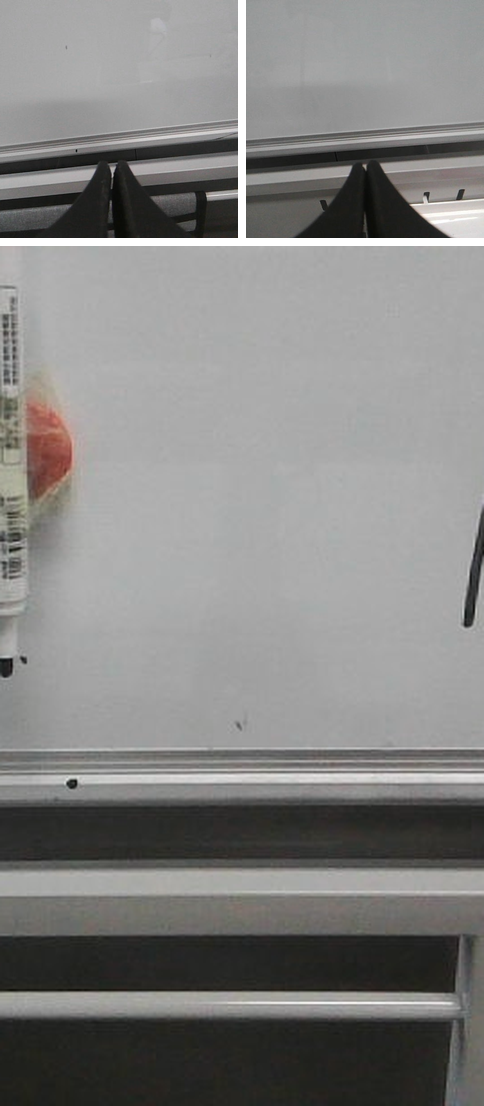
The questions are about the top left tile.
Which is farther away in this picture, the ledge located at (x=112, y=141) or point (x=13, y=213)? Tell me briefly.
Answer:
Of the ledge located at (x=112, y=141) and point (x=13, y=213), the camera is farther from point (x=13, y=213).
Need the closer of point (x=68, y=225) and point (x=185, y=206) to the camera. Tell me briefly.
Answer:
Comparing point (x=68, y=225) with point (x=185, y=206), the nearer to the camera is point (x=68, y=225).
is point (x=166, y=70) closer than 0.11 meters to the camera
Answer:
no
